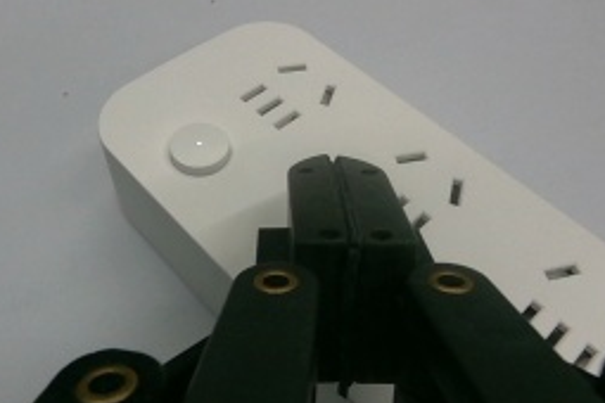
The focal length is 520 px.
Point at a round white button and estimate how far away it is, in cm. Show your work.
Pixel: (200, 141)
Endpoints: (169, 149), (228, 149)
Span in the image = 228 − 169 = 59 px
Physical span ≈ 1.4 cm
Distance = focal length × physical span ÷ span in the image = 520 × 1.4 ÷ 59 = 12.3 cm
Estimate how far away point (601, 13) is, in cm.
22.0
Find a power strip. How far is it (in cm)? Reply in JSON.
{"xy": [257, 103], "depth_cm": 13.1}
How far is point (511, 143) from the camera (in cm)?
17.4
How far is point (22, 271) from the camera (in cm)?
13.7
